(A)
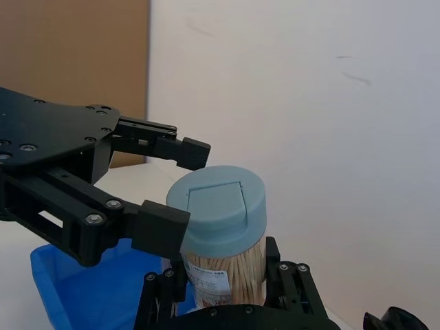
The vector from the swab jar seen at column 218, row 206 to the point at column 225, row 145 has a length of 468mm.
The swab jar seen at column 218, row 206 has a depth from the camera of 118mm.
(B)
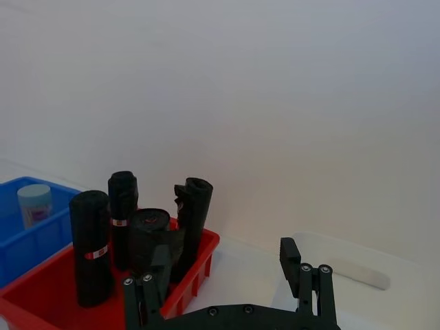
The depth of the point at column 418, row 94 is 355mm.
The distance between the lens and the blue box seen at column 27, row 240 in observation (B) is 398mm.
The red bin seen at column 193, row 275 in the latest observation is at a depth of 352mm.
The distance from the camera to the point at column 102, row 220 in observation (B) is 325mm.
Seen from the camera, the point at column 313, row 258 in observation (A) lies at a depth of 453mm.
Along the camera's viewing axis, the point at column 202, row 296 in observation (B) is 411mm out.
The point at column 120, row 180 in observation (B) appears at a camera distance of 387mm.
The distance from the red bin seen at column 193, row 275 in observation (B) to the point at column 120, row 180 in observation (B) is 167mm.
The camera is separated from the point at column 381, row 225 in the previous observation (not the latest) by 358mm.
